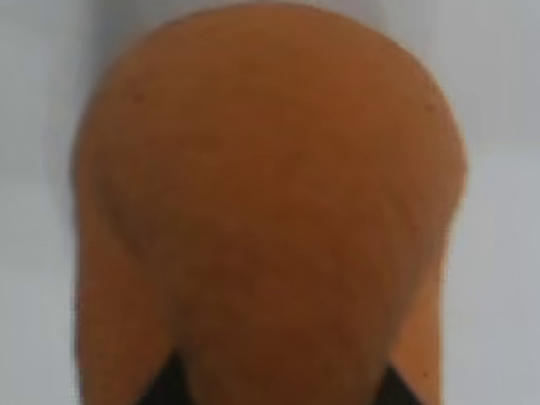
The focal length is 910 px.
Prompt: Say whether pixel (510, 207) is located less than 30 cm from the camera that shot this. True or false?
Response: True.

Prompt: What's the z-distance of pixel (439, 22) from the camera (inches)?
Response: 6.4 in.

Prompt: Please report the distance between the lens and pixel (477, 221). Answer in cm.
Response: 17.4 cm.

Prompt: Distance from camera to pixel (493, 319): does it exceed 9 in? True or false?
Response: False.

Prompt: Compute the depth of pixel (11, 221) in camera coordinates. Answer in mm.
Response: 189 mm.

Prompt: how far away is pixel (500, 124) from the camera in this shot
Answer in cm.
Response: 16.7 cm.

